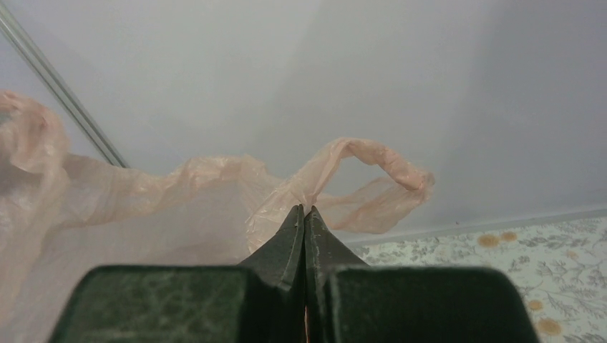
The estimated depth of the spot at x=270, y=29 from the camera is 58.7 centimetres.
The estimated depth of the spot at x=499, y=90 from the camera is 54.9 centimetres.
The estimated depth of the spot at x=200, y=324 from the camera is 3.0 centimetres.
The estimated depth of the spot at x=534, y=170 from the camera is 61.2 centimetres.
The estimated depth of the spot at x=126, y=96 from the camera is 75.5 centimetres.
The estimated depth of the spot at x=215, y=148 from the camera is 77.8 centimetres.
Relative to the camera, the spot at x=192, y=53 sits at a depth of 65.2 centimetres.
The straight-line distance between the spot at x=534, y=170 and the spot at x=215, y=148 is 70.5 centimetres.
